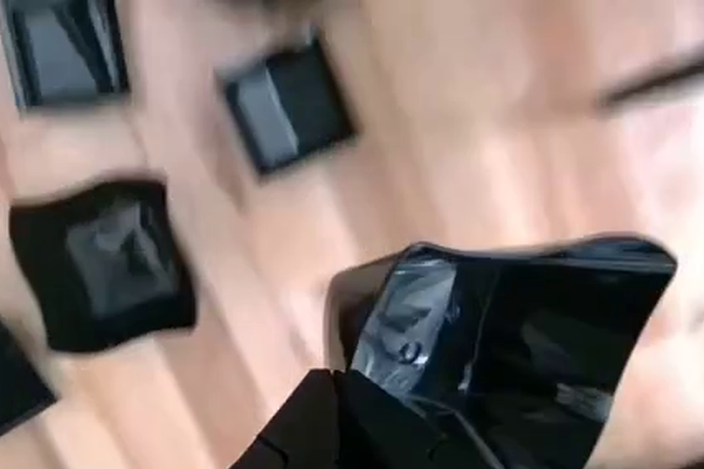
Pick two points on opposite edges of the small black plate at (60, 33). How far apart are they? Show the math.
Physical span ≈ 6.1 cm
Edges: (7, 55), (122, 44)
Span in pixels = √((122 - 7)² + (55 - 44)²) = 116 px
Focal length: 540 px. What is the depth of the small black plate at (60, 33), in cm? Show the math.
Distance from the camera = focal length · physical span / span in pixels = 540 · 6.1 / 116 = 28.4 cm
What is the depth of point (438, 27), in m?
0.296
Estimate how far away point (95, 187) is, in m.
0.289
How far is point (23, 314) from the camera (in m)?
0.324
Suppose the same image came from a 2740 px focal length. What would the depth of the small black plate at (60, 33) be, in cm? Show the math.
Distance from the camera = focal length · physical span / span in pixels = 2740 · 6.1 / 116 = 144.1 cm
